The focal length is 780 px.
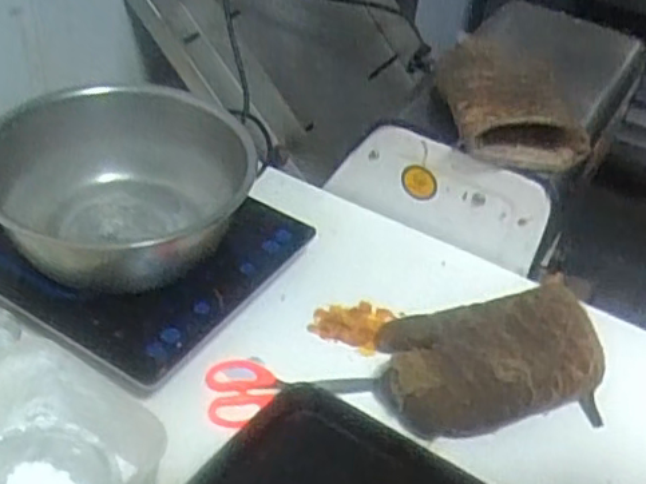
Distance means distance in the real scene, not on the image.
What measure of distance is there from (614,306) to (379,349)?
4.644 feet

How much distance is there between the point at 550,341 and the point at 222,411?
0.344 metres

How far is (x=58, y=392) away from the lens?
68.4 centimetres

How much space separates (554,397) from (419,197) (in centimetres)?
31.1

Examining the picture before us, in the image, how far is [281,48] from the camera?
1.230 m

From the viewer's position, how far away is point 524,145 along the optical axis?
2.916 feet

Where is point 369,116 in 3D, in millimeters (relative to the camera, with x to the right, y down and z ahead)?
(77, -205, 1282)

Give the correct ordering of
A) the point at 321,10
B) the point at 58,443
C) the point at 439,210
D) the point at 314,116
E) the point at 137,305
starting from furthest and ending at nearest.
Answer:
the point at 314,116, the point at 321,10, the point at 439,210, the point at 137,305, the point at 58,443

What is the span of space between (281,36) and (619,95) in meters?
0.535

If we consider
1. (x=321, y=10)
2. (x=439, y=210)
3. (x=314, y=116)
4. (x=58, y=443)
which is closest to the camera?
(x=58, y=443)

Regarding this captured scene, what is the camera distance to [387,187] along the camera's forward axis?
3.262 feet

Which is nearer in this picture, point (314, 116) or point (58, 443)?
point (58, 443)

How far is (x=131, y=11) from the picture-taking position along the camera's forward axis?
105.3 cm

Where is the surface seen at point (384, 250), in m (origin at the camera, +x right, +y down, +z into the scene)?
(0.079, 0.011, 1.000)

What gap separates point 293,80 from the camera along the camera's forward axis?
127.2 centimetres

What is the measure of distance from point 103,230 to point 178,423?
0.244 meters

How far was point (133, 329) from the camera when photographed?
0.784 metres

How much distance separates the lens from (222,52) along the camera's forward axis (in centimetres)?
107.3

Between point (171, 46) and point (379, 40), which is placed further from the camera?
point (379, 40)

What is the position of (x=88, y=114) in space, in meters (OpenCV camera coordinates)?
(-0.244, -0.133, 0.821)

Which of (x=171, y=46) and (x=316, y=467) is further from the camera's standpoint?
(x=171, y=46)

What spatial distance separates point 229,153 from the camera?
0.880m

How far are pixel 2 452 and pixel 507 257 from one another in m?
0.604
